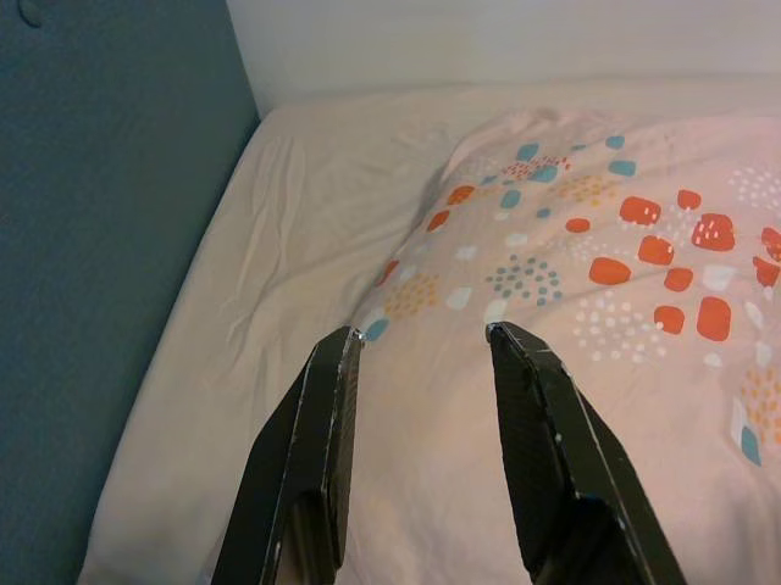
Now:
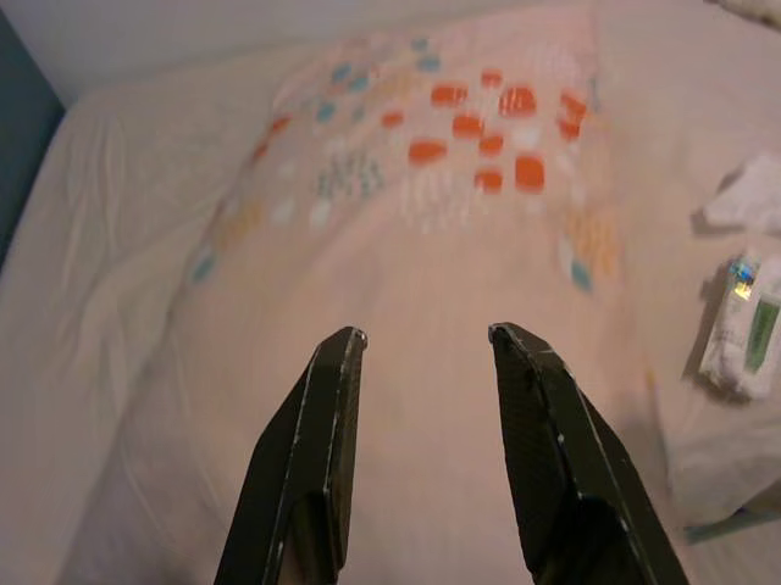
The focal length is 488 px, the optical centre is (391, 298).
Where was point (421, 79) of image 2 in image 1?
[613, 185]
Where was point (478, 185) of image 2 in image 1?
[658, 321]
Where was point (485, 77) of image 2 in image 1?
[682, 195]
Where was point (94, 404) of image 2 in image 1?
[249, 408]
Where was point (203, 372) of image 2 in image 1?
[364, 436]
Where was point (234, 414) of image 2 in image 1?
[388, 488]
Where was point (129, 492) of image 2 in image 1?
hidden
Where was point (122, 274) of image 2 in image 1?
[287, 290]
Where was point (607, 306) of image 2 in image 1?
[776, 483]
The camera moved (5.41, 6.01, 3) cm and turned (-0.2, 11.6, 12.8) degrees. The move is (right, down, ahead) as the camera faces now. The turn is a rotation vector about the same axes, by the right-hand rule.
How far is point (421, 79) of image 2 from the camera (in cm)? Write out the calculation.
In image 1: (613, 185)
Lens distortion: small
Corrected for the turn = (613, 185) rotated by (0.2, -11.6, -12.8) degrees = (475, 157)
Parallax in y = 157 − 79 = 78 px
Pixels from centre = 157 − 298 = -141 px
Depth = (focal length × move down − pixels from centre × move ahead) / parallax = (488 × 6.01 − (-141) × 3) / 78 = (2932.88 − (-423)) / 78 = 3355.88 / 78 = 43.0 cm
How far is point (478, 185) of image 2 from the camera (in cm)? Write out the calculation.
In image 1: (658, 321)
Lens distortion: small
Corrected for the turn = (658, 321) rotated by (0.2, -11.6, -12.8) degrees = (540, 273)
Parallax in y = 273 − 185 = 88 px
Pixels from centre = 273 − 298 = -25 px
Depth = (focal length × move down − pixels from centre × move ahead) / parallax = (488 × 6.01 − (-25) × 3) / 88 = (2932.88 − (-75)) / 88 = 3007.88 / 88 = 34.2 cm
